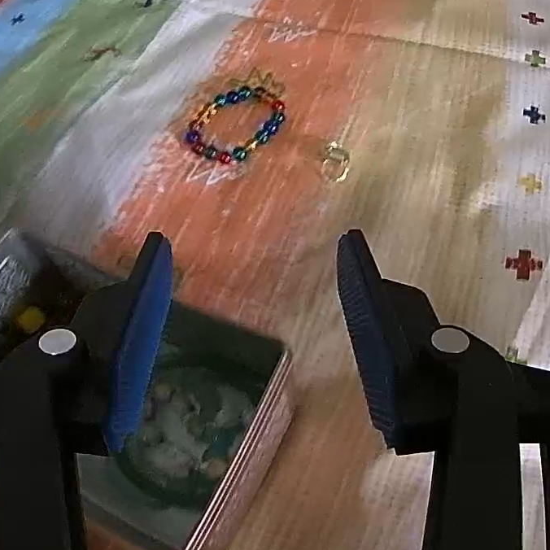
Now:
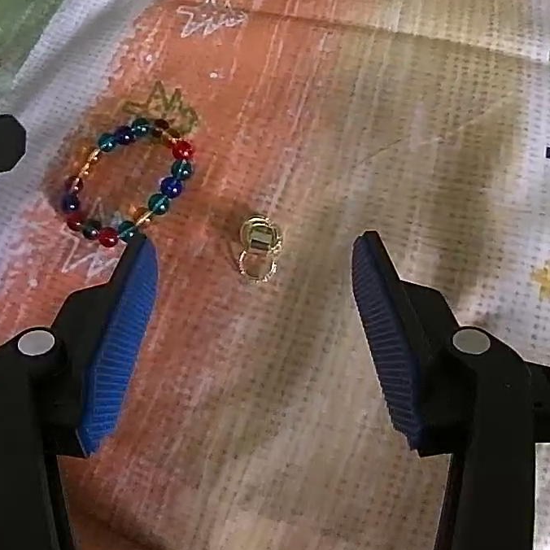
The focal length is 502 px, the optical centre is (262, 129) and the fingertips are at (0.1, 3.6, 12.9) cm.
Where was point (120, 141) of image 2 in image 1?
[230, 101]
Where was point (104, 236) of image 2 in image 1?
[221, 157]
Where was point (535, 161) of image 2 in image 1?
[516, 117]
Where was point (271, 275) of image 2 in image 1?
[344, 177]
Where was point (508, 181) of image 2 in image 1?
[498, 127]
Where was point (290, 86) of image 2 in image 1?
[349, 72]
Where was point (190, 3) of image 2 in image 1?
[273, 21]
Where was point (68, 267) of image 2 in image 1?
[191, 178]
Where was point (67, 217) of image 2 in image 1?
[190, 146]
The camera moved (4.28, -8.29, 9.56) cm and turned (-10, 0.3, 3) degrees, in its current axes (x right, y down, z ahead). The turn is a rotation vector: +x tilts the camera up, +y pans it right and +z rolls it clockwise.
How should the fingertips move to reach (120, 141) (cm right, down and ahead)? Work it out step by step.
In image 1: (230, 101)
Lens distortion: small
With the camera's turn undone = (230, 101) rotated by (10, -0.3, -3) degrees = (223, 13)
Parallax in y = 13 − 141 = -128 px
Pixels from centre = 13 − 129 = -116 px
Depth = (focal length × move down − pixels from centre × move ahead) ÷ parallax = (502 × (-8.29) − (-116) × 9.56) ÷ (-128) = (-4161.58 − (-1108.96)) ÷ (-128) = -3052.62 ÷ (-128) = 23.8 cm
Right of the camera ≈ -6.9 cm
Down from the camera ≈ 0.6 cm
From the fingertips = (right, down, depth) − fingertips = (-6.9, 0.6, 23.8) − (0.1, 3.6, 12.9) = (-7.0, -3.0, 10.9) cm
Between the fingers? no
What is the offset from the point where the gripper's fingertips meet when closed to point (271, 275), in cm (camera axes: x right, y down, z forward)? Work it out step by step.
In image 1: (344, 177)
Lens distortion: small
With the camera's turn undone = (344, 177) rotated by (10, -0.3, -3) degrees = (341, 85)
Parallax in y = 85 − 275 = -190 px
Pixels from centre = 85 − 129 = -44 px
Depth = (focal length × move down − pixels from centre × move ahead) ÷ parallax = (502 × (-8.29) − (-44) × 9.56) ÷ (-190) = (-4161.58 − (-420.64)) ÷ (-190) = -3740.94 ÷ (-190) = 19.7 cm
Right of the camera ≈ 0.4 cm
Down from the camera ≈ 5.9 cm
From the fingertips = (right, down, depth) − fingertips = (0.4, 5.9, 19.7) − (0.1, 3.6, 12.9) = (0.3, 2.3, 6.8) cm
Between the fingers? no
